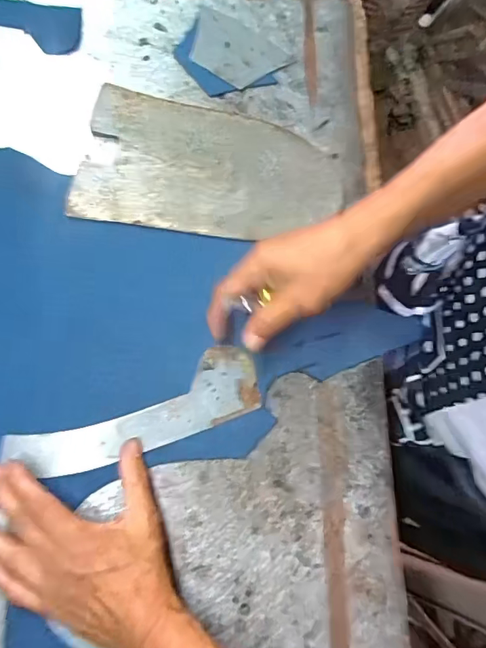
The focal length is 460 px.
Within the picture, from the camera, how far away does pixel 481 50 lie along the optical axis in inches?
60.69

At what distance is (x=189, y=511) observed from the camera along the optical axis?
39.6 cm

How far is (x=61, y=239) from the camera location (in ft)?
1.338

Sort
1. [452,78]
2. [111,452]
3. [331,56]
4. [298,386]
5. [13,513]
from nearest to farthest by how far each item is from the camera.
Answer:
[13,513], [111,452], [298,386], [331,56], [452,78]

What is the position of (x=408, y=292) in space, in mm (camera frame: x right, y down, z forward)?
(187, -40, 554)

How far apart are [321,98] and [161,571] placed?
1.521 ft

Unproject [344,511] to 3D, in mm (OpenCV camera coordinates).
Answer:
(81, 152, 417)

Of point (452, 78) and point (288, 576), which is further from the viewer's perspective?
point (452, 78)

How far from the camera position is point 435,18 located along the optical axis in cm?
146.4

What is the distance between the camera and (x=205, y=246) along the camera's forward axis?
0.434 meters

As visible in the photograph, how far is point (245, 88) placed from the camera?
18.60 inches

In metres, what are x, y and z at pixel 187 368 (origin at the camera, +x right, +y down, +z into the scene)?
(-0.051, 0.037, 0.416)

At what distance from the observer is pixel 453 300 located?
1.249 feet

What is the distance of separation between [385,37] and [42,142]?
61.69 inches

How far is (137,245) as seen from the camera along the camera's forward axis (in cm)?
42.4

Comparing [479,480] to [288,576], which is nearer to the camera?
[479,480]

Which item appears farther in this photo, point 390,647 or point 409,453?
point 409,453

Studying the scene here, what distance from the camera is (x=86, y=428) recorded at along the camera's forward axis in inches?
15.27

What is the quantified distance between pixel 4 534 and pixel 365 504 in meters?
0.288

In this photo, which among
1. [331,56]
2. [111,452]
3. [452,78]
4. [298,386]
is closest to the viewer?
[111,452]

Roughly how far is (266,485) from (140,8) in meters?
0.510

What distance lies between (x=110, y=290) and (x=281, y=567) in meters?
0.272

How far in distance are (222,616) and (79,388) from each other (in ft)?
0.686
